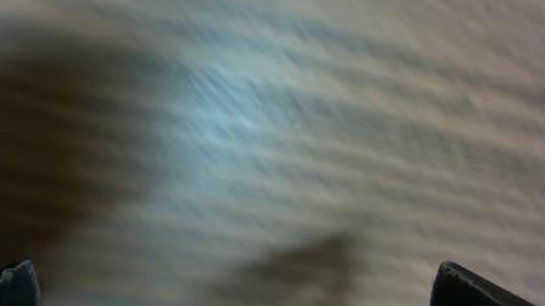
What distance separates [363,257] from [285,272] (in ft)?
0.08

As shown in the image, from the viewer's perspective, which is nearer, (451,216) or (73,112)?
(73,112)

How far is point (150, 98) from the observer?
0.340ft

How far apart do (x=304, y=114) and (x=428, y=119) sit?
0.04 meters

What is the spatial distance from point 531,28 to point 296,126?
0.10 metres

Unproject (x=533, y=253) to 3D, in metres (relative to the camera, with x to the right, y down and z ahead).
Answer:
(0.091, 0.036, 0.154)

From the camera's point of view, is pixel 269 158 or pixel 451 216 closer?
pixel 269 158

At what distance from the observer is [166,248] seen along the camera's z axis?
0.11 meters

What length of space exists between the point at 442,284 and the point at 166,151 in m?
0.07

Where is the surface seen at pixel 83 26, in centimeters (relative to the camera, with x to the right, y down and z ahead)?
(-4.8, -3.2, 9.7)

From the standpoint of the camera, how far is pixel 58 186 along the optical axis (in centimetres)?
9.7

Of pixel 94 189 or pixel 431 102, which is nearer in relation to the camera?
pixel 94 189

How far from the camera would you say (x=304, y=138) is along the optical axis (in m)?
0.12

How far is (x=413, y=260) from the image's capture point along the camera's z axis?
13.6 centimetres

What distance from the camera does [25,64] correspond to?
0.09 meters

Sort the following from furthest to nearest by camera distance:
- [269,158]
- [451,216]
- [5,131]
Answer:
[451,216], [269,158], [5,131]

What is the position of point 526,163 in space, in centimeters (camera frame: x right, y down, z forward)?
(8.8, 0.4, 15.1)

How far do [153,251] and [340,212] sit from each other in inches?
2.19

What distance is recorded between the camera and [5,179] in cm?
9.2

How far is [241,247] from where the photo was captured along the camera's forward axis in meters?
0.12

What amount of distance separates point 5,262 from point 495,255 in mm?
151

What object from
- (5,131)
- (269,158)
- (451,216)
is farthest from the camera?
(451,216)

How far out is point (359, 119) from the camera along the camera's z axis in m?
0.13
